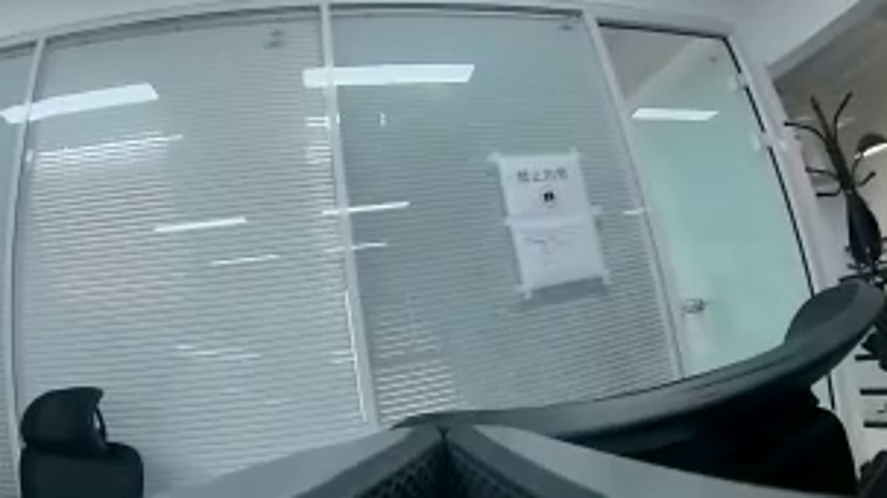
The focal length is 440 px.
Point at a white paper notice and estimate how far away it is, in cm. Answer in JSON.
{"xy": [548, 221], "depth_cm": 146.5}
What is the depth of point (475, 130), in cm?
149.2
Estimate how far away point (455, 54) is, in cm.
155.9
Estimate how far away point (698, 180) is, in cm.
168.6
